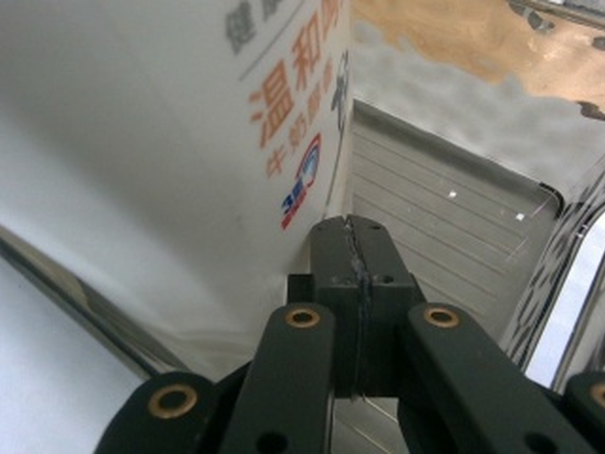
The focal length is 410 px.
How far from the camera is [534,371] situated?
14.7 cm

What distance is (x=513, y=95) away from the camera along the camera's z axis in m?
0.16

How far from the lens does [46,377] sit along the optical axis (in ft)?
0.52

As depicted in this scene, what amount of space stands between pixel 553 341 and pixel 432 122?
0.11m

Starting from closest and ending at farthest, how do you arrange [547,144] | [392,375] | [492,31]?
[392,375]
[492,31]
[547,144]

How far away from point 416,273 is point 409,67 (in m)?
0.09

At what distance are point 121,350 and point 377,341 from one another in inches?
4.78

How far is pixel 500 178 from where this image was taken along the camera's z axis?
0.18 metres

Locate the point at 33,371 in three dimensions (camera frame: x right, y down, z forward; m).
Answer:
(-0.105, 0.057, 0.161)

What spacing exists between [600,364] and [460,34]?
125 mm

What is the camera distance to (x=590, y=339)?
0.281ft

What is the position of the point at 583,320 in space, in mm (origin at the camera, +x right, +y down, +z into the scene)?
(66, 22, 94)

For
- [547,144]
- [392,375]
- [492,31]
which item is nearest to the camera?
[392,375]

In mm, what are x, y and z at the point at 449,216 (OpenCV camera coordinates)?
(65, -5, 180)

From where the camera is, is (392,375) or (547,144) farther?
(547,144)

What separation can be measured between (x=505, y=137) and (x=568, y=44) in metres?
0.05

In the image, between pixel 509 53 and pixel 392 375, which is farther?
pixel 509 53

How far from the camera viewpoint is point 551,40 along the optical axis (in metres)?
0.14

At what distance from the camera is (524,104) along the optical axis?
0.522 feet

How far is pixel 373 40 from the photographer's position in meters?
0.18

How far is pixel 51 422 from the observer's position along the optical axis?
5.96 inches
